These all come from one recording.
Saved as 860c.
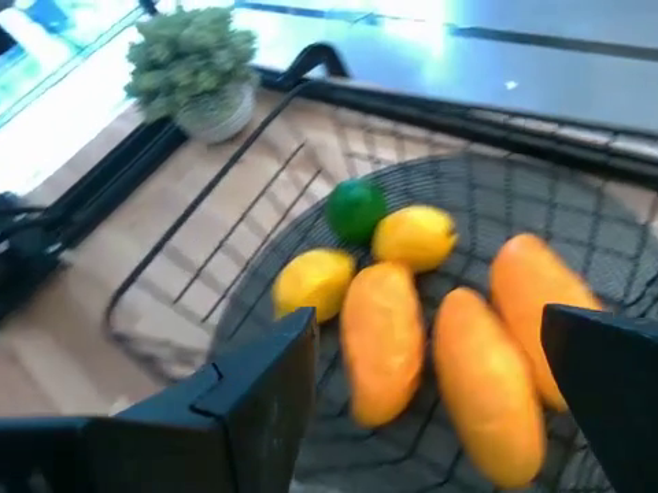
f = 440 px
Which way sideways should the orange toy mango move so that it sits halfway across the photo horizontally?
left

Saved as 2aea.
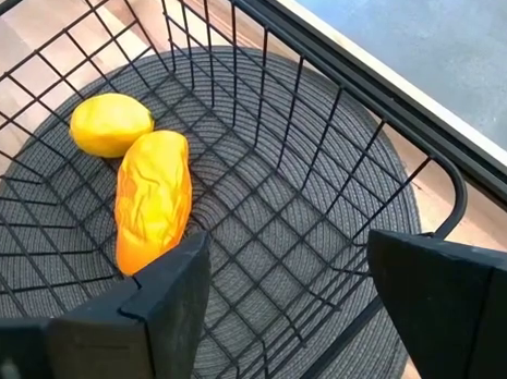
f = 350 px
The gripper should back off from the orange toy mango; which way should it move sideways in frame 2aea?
right

